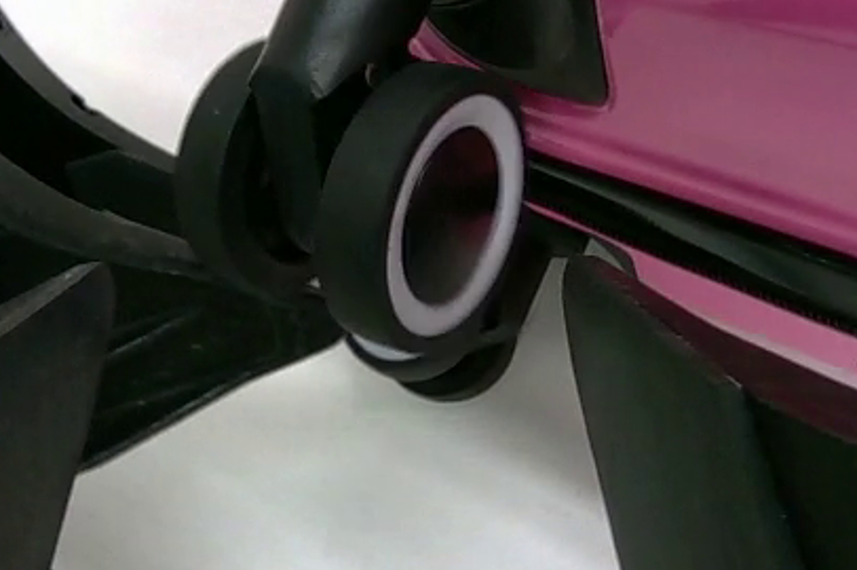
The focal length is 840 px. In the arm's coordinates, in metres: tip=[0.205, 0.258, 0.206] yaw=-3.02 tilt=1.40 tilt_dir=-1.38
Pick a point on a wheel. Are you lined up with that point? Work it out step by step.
Wheel: pixel (419, 205)
Where the gripper would land if lowered straight down: (532, 453)
Offset right in the image ≈ 0.014 m (as if seen from straight overhead; perspective puts the point's pixel left of the landing spot)
Offset up in the image ≈ 0.013 m
Image right, in the arm's axes = (cos(yaw), sin(yaw)) = (cos(-3.02), sin(-3.02)) = (-0.993, -0.121)
Image up, in the arm's axes = (-sin(yaw), cos(yaw)) = (0.121, -0.993)
Move = offset right · image right + offset up · image up = 0.014 · (-0.993, -0.121) + 0.013 · (0.121, -0.993) = (-0.012, -0.015) m
Target = tip + move = (0.205, 0.258) + (-0.012, -0.015) = (0.193, 0.243) m
Length of the move = √((-0.012)² + (-0.015)²) = 0.019 m
Lined up (within 0.02 m)? 0.019 < 0.02, so yes
